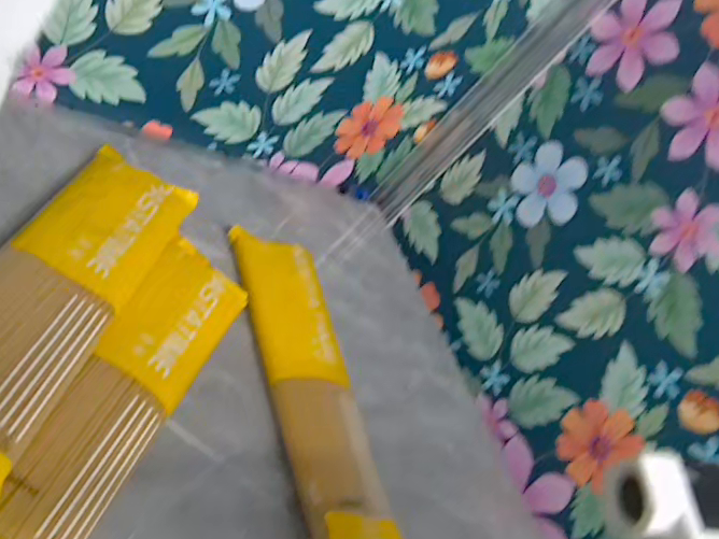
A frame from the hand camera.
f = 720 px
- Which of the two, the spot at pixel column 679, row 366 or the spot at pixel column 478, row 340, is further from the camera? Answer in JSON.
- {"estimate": "spot at pixel column 478, row 340"}
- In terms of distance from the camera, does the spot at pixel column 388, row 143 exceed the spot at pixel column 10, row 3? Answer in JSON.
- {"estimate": true}
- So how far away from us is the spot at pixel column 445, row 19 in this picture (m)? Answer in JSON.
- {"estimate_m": 0.755}
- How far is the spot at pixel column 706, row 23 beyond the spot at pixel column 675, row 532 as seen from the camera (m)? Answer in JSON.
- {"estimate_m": 0.411}
